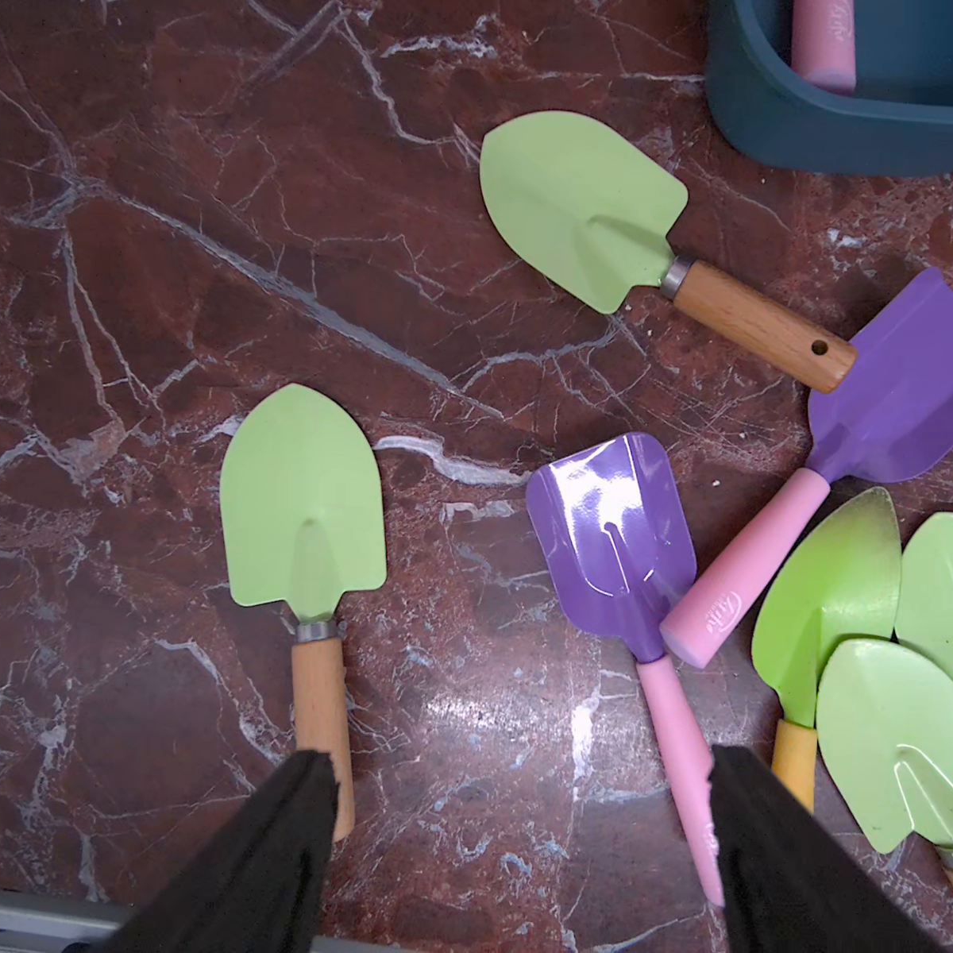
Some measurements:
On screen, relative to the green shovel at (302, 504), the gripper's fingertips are lower.
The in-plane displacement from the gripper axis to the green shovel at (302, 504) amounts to 10 cm left and 4 cm down.
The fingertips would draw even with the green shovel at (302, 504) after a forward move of 16 cm.
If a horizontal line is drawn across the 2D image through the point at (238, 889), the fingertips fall above it.
